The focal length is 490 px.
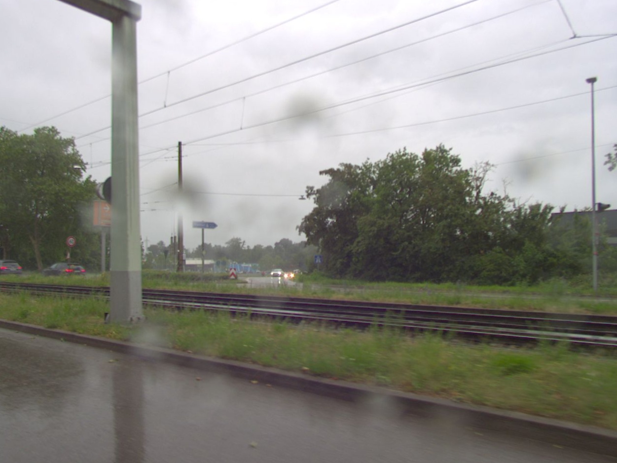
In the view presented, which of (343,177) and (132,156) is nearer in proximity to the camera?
(132,156)

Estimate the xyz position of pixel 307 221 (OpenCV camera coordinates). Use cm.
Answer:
(-19, -102, 5114)

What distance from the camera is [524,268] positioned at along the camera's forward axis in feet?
109

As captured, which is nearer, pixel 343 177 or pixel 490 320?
pixel 490 320

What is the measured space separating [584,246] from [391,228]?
13572 mm

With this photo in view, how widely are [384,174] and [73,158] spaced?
44074 millimetres

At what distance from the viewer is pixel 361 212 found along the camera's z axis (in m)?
51.0

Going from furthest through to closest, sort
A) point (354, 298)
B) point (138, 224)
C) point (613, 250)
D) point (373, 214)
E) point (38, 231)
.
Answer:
1. point (38, 231)
2. point (373, 214)
3. point (613, 250)
4. point (354, 298)
5. point (138, 224)

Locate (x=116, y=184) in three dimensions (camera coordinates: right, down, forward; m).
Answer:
(-3.59, -0.85, 9.00)

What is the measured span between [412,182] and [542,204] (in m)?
10.3

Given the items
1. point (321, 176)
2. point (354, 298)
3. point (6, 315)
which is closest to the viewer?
point (6, 315)

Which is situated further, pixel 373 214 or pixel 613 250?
pixel 373 214

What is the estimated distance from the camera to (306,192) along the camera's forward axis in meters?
51.0

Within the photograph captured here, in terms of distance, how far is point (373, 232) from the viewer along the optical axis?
40.7 metres

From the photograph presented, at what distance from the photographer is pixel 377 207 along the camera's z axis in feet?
141

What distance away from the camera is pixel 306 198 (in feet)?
168

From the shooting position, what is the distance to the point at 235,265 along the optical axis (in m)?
36.7

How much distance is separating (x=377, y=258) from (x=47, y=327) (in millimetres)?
37124

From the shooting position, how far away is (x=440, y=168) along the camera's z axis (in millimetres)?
45908

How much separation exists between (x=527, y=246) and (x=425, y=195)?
27.9ft

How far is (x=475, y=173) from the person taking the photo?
39574mm

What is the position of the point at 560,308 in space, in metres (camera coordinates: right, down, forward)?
(6.01, 1.81, 12.31)

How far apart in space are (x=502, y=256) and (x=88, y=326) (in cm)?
3147
